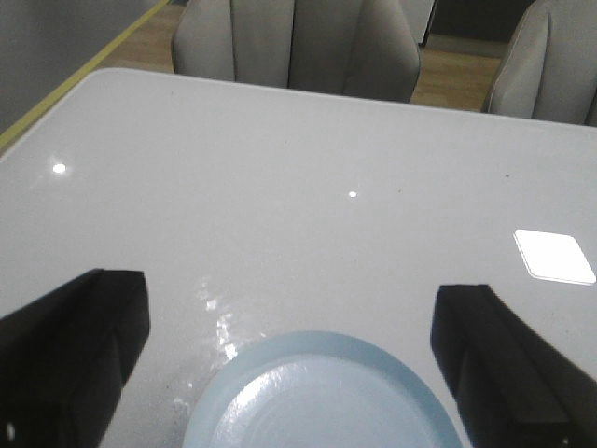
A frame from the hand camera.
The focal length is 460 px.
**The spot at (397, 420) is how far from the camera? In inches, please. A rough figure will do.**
About 14 inches

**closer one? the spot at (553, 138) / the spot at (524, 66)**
The spot at (553, 138)

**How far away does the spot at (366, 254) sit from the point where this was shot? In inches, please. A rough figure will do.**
About 19 inches

